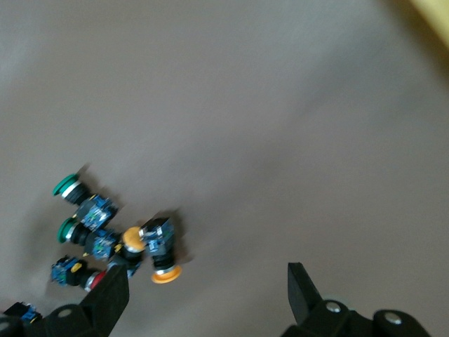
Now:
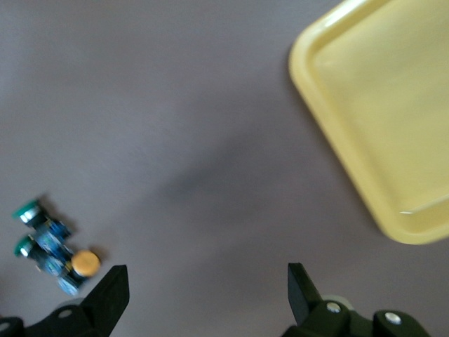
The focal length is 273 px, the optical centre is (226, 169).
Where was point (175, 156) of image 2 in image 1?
[227, 85]
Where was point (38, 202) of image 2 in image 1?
[78, 177]
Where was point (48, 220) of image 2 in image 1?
[90, 195]
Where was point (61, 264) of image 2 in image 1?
[109, 244]
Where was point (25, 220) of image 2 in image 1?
[66, 197]
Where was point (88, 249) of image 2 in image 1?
[137, 224]
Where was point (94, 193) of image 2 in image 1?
[139, 153]
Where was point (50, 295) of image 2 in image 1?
hidden
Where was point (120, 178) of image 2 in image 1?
[167, 127]
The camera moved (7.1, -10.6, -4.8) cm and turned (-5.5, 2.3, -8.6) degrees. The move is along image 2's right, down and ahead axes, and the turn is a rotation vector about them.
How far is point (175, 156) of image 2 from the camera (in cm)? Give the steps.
Same point in image 1: (227, 85)
Lens distortion: small
Without the rotation = (227, 85) rotated by (5.5, -2.3, 8.6) degrees = (231, 56)
Shift in y = 56 − 156 = -100 px
Pixels from centre = 56 − 169 = -113 px
Depth = (focal length × move down − pixels from centre × move ahead) / shift = (273 × (-10.6) − (-113) × (-4.8)) / (-100) = (-2893.8 − 542.4) / (-100) = -3436.2 / (-100) = 34.4 cm
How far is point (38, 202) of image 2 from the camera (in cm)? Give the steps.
Same point in image 1: (78, 177)
Lens distortion: small
Without the rotation = (78, 177) rotated by (5.5, -2.3, 8.6) degrees = (65, 127)
Shift in y = 127 − 202 = -75 px
Pixels from centre = 127 − 169 = -42 px
Depth = (focal length × move down − pixels from centre × move ahead) / shift = (273 × (-10.6) − (-42) × (-4.8)) / (-75) = (-2893.8 − 201.6) / (-75) = -3095.4 / (-75) = 41.3 cm
